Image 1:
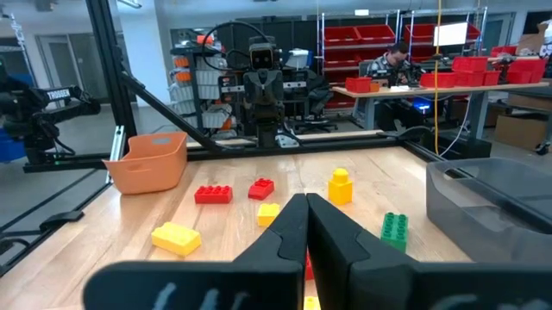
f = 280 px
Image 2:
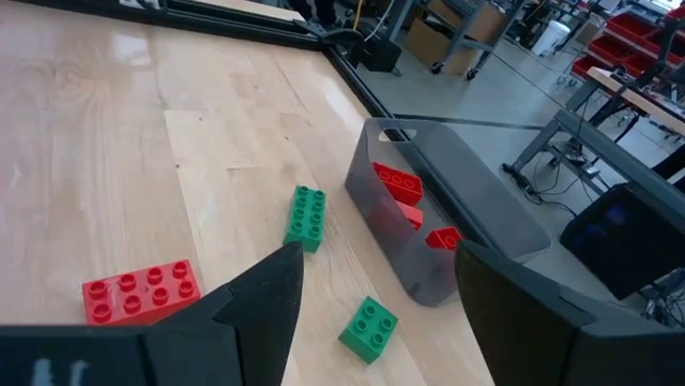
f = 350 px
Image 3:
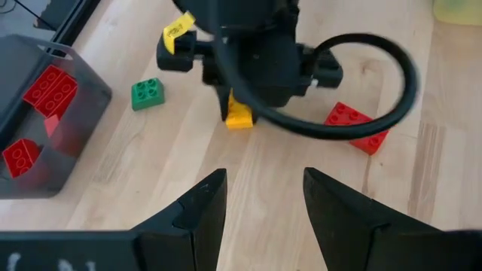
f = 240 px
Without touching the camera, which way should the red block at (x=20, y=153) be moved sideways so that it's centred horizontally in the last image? right
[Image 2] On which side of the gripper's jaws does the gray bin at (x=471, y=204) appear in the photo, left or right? right
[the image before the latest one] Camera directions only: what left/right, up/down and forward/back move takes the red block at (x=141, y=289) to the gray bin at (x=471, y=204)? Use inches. right: 11.1 in, then up: 2.0 in, then forward: 7.2 in
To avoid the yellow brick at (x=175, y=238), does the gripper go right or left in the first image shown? right
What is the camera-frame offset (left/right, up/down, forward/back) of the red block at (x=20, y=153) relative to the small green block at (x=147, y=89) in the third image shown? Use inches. left: 6.5 in, then down: 3.4 in, then back: 0.4 in
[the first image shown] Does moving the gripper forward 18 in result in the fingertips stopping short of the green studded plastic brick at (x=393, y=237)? no
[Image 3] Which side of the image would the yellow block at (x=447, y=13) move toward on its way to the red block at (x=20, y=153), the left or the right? left
